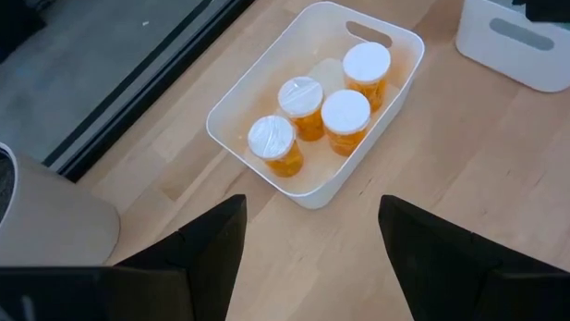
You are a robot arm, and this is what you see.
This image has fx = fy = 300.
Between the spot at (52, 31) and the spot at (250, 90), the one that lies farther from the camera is the spot at (52, 31).
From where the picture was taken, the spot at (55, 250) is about 27.8 cm away.
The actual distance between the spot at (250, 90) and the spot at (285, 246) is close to 17.3 cm.
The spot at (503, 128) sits 31.5 cm from the camera.
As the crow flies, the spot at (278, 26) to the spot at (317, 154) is 22.4 cm.
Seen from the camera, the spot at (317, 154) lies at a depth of 34.8 cm.
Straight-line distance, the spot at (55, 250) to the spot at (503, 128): 46.5 cm.
